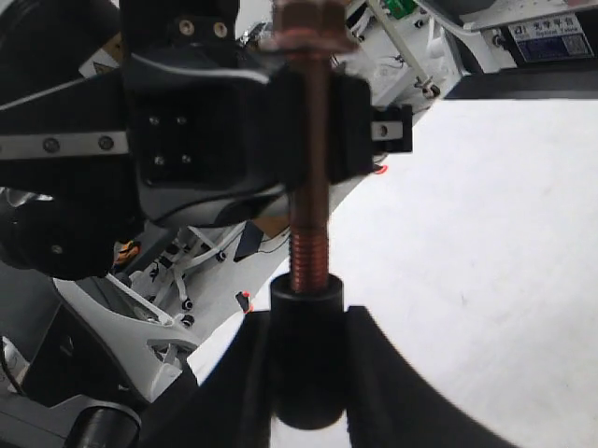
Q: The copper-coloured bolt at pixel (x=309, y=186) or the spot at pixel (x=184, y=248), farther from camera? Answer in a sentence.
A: Comparing the copper-coloured bolt at pixel (x=309, y=186) with the spot at pixel (x=184, y=248), the object at greater depth is the spot at pixel (x=184, y=248).
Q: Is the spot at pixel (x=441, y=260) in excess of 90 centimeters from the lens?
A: No.
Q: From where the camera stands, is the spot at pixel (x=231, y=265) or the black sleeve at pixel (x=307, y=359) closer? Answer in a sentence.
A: Of the spot at pixel (x=231, y=265) and the black sleeve at pixel (x=307, y=359), the one in front from the camera's view is the black sleeve at pixel (x=307, y=359).
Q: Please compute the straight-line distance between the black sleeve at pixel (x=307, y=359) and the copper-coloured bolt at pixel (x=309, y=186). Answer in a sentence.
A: The estimated distance from the copper-coloured bolt at pixel (x=309, y=186) to the black sleeve at pixel (x=307, y=359) is 1.5 inches.
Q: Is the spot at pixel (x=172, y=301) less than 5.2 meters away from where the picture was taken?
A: Yes.
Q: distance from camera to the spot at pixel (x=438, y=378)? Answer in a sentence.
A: Seen from the camera, the spot at pixel (x=438, y=378) lies at a depth of 16.0 inches.
